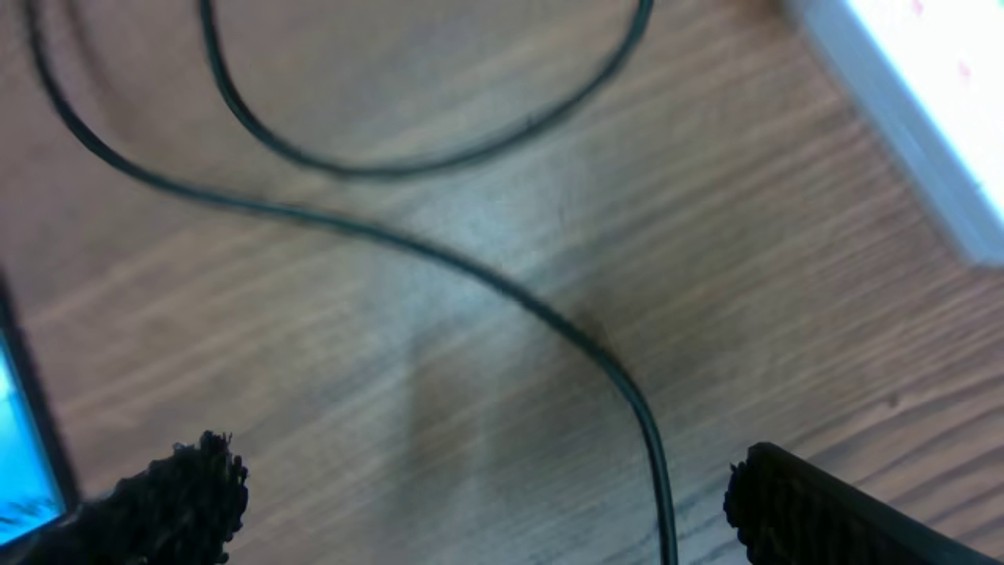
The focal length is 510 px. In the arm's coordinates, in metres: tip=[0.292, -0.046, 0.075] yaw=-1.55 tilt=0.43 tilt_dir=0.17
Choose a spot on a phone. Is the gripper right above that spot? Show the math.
Phone: at (40, 496)
Where the gripper would land: (513, 378)
Offset right in the picture ≈ -0.172 m
Offset up in the picture ≈ -0.046 m
Picture right, in the arm's axes = (cos(yaw), sin(yaw)) = (cos(-1.55), sin(-1.55)) = (0.021, -1.000)
Picture up, in the arm's axes = (-sin(yaw), cos(yaw)) = (1.000, 0.021)
Move = offset right × picture right + offset up × picture up = -0.172 × (0.021, -1.000) + (-0.046) × (1.000, 0.021) = (-0.050, 0.171) m
Target = tip + move = (0.292, -0.046) + (-0.050, 0.171) = (0.242, 0.125) m
Length of the move = √((-0.050)² + 0.171²) = 0.178 m
Lined up (within 0.02 m)? 0.178 ≥ 0.02, so no
